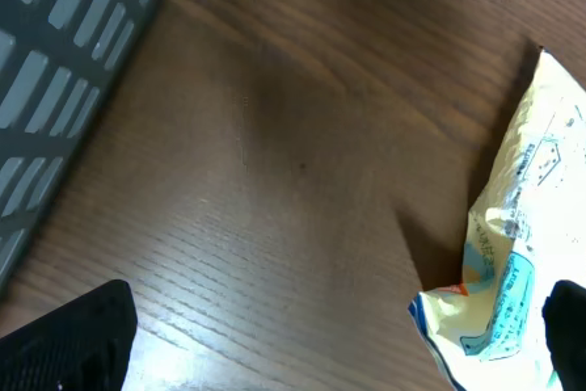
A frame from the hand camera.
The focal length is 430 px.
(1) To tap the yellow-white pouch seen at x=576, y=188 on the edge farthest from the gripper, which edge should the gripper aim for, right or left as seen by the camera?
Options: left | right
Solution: right
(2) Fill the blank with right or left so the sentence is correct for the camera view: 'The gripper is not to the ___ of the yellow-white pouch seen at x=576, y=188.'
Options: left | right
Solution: right
